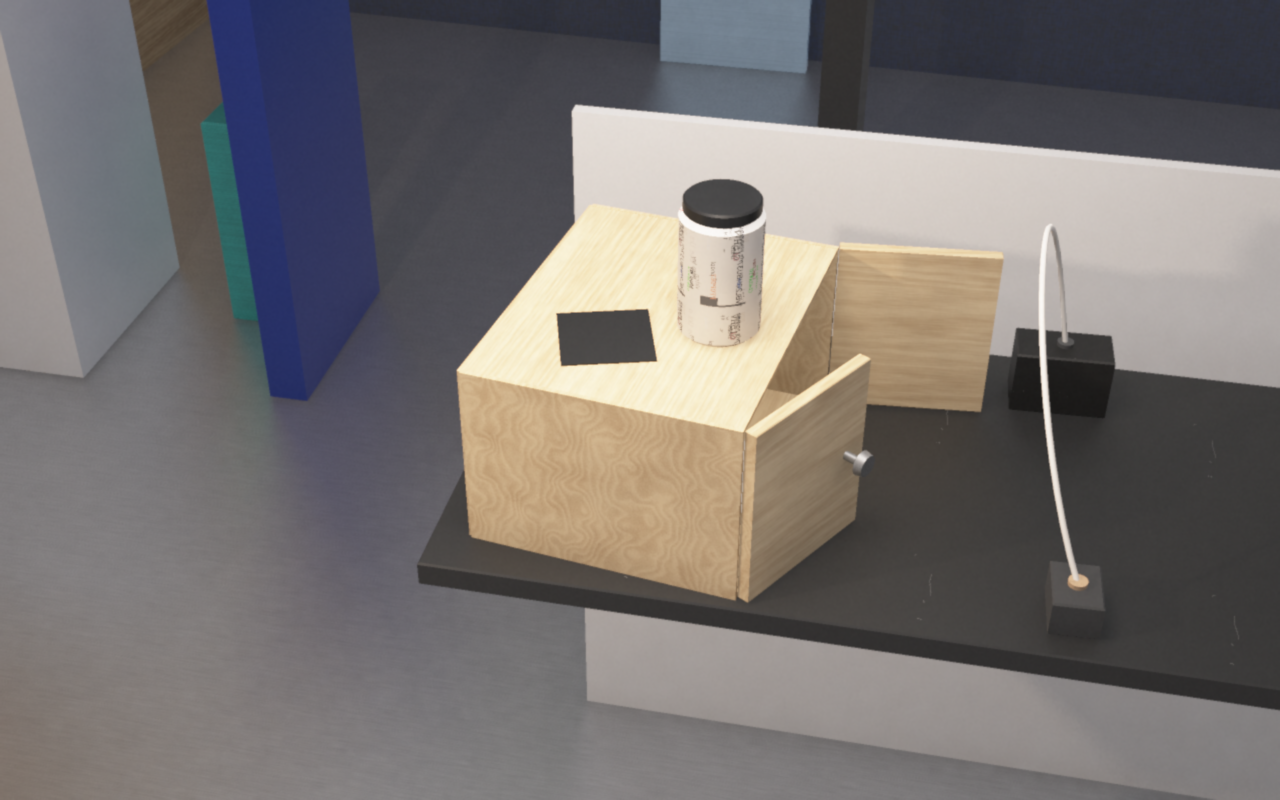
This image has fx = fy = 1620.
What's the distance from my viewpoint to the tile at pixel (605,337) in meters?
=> ~1.65m
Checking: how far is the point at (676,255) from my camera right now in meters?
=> ~1.79m
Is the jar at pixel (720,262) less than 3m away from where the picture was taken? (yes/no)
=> yes
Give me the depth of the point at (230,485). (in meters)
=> ~3.30m
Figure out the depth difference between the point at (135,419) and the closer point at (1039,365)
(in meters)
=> ~1.61m
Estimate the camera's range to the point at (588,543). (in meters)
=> ~1.67m
